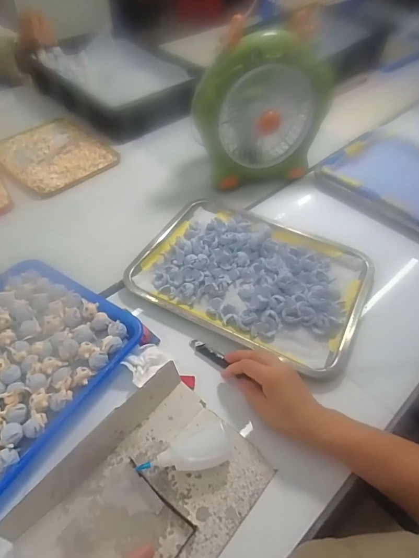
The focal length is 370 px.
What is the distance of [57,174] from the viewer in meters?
0.77

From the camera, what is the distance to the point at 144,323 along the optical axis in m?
0.54

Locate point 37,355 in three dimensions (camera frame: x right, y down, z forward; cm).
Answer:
(-22.7, 10.2, 48.5)

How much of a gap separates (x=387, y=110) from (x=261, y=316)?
0.78 metres

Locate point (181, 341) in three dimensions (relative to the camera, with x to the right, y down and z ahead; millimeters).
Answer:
(-41, 91, 529)

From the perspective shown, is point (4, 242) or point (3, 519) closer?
point (3, 519)

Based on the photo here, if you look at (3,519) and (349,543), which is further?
(3,519)

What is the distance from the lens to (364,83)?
1060mm

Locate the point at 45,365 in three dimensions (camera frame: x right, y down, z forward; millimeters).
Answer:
(-208, 110, 466)

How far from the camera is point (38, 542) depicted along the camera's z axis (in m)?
0.37

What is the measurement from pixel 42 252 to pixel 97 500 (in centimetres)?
41.0

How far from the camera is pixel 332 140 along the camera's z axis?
0.92 meters

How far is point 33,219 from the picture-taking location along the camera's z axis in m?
0.69

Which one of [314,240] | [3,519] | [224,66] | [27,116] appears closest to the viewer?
[3,519]

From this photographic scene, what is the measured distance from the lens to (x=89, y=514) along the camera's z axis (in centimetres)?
38.4

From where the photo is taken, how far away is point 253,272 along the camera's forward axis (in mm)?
597

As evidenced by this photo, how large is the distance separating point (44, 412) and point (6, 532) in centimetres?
11.8

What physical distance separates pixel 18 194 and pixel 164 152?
0.34m

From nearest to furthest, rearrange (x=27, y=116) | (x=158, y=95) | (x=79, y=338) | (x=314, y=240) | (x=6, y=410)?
1. (x=6, y=410)
2. (x=79, y=338)
3. (x=314, y=240)
4. (x=158, y=95)
5. (x=27, y=116)

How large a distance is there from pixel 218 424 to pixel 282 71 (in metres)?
0.60

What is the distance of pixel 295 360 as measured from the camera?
508 mm

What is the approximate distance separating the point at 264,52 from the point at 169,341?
0.49 m

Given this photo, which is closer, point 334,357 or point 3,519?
point 3,519
